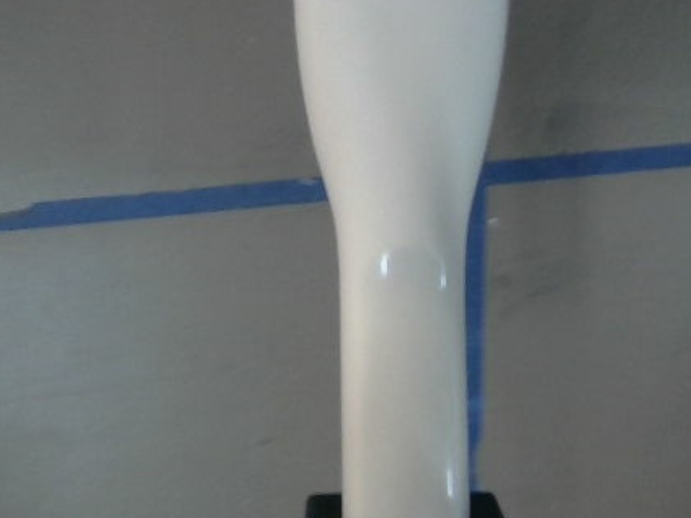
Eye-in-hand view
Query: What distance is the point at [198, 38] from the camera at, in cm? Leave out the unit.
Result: 27.9
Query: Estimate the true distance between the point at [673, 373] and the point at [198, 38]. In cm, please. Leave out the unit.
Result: 25.5
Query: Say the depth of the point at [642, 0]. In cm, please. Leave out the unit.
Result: 29.8
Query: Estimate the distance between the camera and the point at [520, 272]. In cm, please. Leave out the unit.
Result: 32.4
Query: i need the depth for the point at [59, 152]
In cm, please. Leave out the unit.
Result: 28.4
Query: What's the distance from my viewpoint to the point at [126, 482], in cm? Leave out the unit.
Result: 32.6
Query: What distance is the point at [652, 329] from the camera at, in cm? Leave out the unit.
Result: 34.1
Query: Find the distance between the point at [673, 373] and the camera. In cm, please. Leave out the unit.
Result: 34.9
